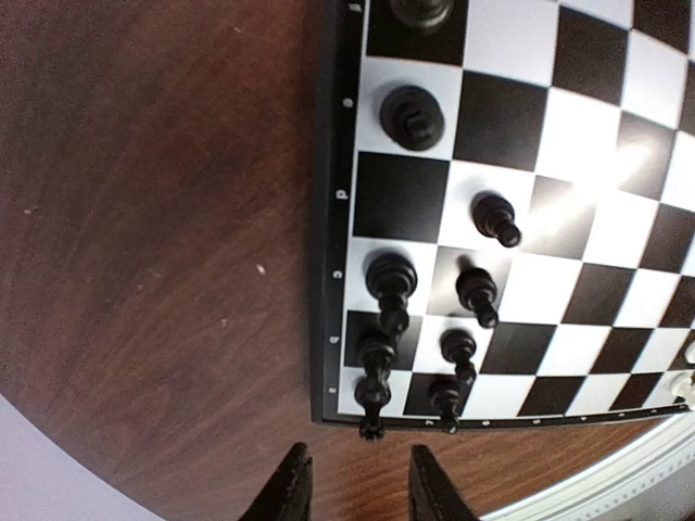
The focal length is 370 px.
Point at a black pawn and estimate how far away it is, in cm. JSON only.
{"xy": [476, 288], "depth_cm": 13.2}
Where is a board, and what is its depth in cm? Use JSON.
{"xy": [566, 98], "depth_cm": 10.3}
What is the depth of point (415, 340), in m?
0.153
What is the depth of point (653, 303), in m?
0.138
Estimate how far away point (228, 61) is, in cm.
11.8
